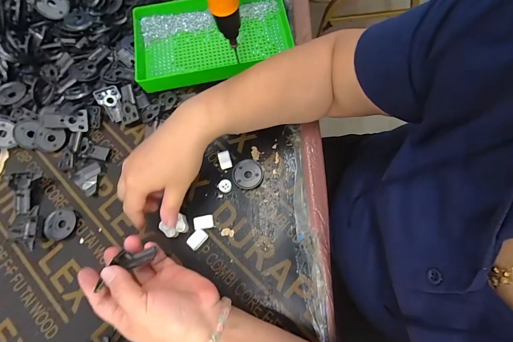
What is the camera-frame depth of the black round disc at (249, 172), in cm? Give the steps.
Edge pixels: (232, 174), (263, 174)
Actual size parallel to the image plane ≈ 4.5 cm
Size in the image = 263 − 232 = 31 px
Focal length ≈ 270 px
Depth = focal length × actual size / size in the image = 270 × 4.5 / 31 = 39.2 cm
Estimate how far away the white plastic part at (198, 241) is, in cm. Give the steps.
Edge pixels: (205, 231), (189, 247)
Actual size parallel to the image plane ≈ 3.0 cm
Size in the image = √((205 − 189)² + (247 − 231)²) = 23 px
Depth = focal length × actual size / size in the image = 270 × 3.0 / 23 = 35.2 cm
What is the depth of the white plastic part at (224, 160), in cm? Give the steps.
Edge pixels: (222, 151), (227, 169)
Actual size parallel to the image plane ≈ 2.8 cm
Size in the image = √((227 − 222)² + (169 − 151)²) = 19 px
Depth = focal length × actual size / size in the image = 270 × 2.8 / 19 = 39.8 cm
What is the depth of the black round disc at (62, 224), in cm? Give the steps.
Edge pixels: (43, 224), (76, 224)
Actual size parallel to the image plane ≈ 4.6 cm
Size in the image = 76 − 43 = 33 px
Depth = focal length × actual size / size in the image = 270 × 4.6 / 33 = 37.6 cm
